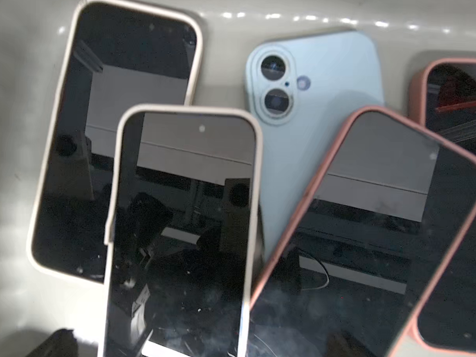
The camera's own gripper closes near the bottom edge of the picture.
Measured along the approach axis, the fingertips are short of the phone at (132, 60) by 10.3 cm.
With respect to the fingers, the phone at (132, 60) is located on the left.
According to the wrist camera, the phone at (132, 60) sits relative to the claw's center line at 8.4 cm up.
